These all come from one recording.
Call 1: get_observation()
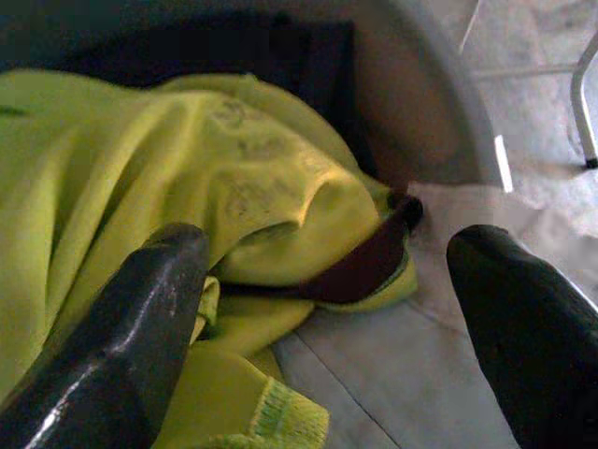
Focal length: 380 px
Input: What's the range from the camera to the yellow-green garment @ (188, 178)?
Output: 13.0cm.
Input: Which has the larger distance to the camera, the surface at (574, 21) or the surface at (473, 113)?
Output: The surface at (574, 21).
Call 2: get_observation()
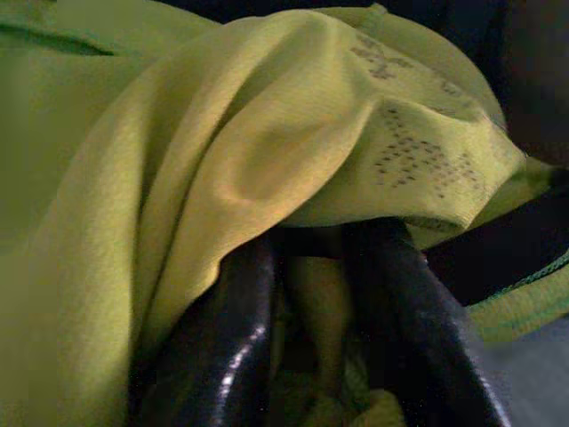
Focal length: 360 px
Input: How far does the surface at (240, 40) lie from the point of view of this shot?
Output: 7.4cm.
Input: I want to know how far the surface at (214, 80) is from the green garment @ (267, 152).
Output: 1.8cm.
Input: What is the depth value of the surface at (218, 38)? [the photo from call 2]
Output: 7.8cm.
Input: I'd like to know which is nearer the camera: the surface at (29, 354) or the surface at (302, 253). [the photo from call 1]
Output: The surface at (29, 354).
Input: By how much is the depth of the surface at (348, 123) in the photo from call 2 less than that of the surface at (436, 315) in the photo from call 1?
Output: 7.6cm.
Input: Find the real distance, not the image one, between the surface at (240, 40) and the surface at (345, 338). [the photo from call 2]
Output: 6.5cm.
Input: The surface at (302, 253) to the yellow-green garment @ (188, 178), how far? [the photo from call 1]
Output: 5.0cm.
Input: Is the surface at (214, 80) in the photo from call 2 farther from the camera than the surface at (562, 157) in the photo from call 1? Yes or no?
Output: No.
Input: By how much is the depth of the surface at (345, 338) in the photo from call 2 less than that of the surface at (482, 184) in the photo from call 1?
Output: 9.9cm.
